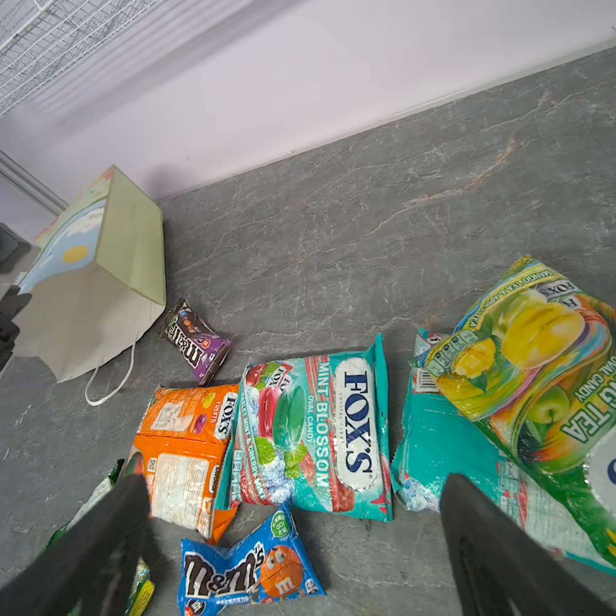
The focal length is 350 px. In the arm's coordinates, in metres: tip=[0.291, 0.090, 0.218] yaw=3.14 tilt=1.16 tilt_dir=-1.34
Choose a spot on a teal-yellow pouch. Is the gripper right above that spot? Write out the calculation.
Teal-yellow pouch: pixel (584, 383)
Going straight down, the gripper lands at: (429, 544)
Gap right in the picture ~ 0.111 m
Gap up in the picture ~ 0.068 m
Picture right, in the arm's axes = (cos(yaw), sin(yaw)) = (cos(3.14), sin(3.14)) = (-1.000, 0.002)
Picture up, in the arm's axes = (-sin(yaw), cos(yaw)) = (-0.002, -1.000)
Move = gap right * picture right + gap up * picture up = 0.111 * (-1.000, 0.002) + 0.068 * (-0.002, -1.000) = (-0.111, -0.068) m
Target = tip + move = (0.291, 0.090) + (-0.111, -0.068) = (0.180, 0.022) m
Length of the move = sqrt((-0.111)**2 + (-0.068)**2) = 0.130 m
Lined up (within 0.02 m)? 0.130 >= 0.02, so no
